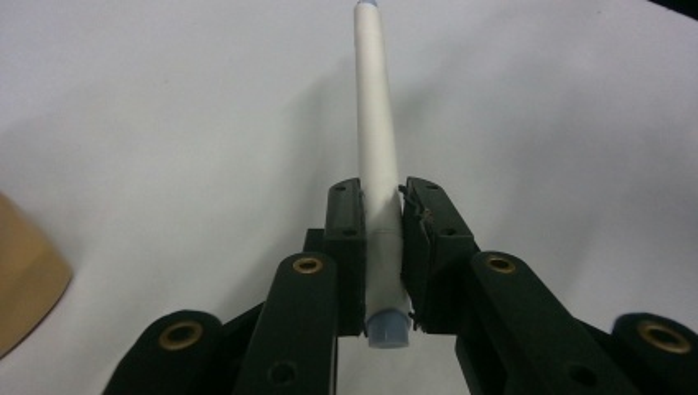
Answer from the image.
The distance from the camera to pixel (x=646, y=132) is 213 mm.
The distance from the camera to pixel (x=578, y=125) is 211 mm.
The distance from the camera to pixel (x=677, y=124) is 219 mm.
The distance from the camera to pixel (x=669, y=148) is 208 mm.
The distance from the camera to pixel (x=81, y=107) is 189 mm.
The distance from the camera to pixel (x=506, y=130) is 204 mm.
